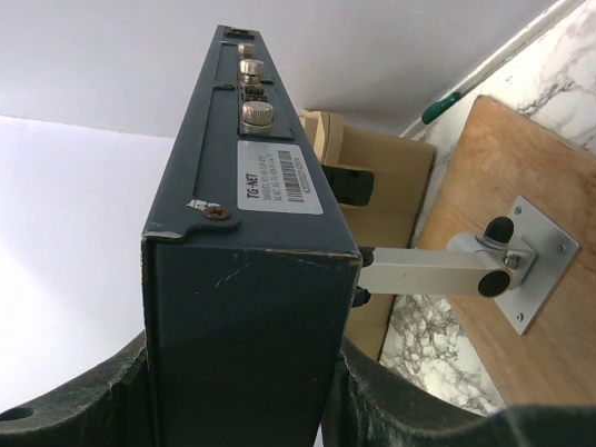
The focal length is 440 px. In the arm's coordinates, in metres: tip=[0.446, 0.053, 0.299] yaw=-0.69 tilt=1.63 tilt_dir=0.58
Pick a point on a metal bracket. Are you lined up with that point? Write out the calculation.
Metal bracket: at (556, 249)
Going straight down, the gripper lands: right of the image
Offset right in the image ≈ -0.038 m
Offset up in the image ≈ 0.209 m
Image right, in the arm's axes = (cos(yaw), sin(yaw)) = (cos(-0.69), sin(-0.69)) = (0.771, -0.637)
Image up, in the arm's axes = (-sin(yaw), cos(yaw)) = (0.637, 0.771)
Move = offset right * image right + offset up * image up = -0.038 * (0.771, -0.637) + 0.209 * (0.637, 0.771) = (0.104, 0.185) m
New position = tip + move = (0.446, 0.053) + (0.104, 0.185) = (0.550, 0.238) m
Length of the move = sqrt(0.104^2 + 0.185^2) = 0.212 m
Lined up (within 0.02 m)? 0.212 >= 0.02, so no
